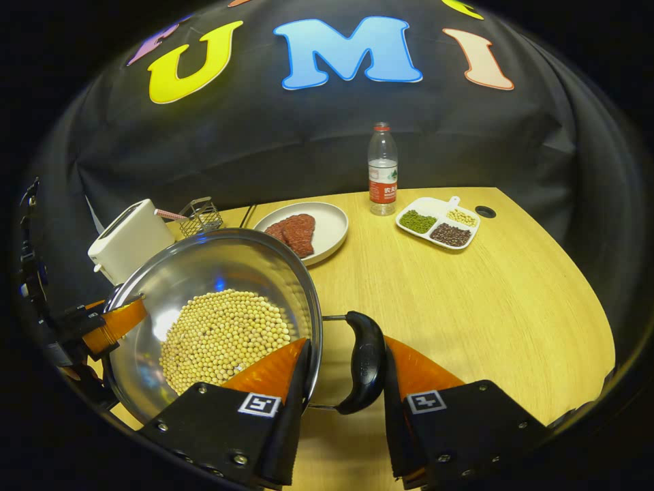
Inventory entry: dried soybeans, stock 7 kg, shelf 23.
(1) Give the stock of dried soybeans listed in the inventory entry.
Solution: 7 kg
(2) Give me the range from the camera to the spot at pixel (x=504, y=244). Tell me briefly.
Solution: Roughly 13.0in from the viewpoint.
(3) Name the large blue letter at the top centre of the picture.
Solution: The letter M
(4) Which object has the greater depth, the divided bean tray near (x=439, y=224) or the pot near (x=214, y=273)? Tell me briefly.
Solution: The divided bean tray is further.
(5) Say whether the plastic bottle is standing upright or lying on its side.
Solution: The plastic bottle is standing upright.
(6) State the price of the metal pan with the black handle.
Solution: Can't tell from the photo
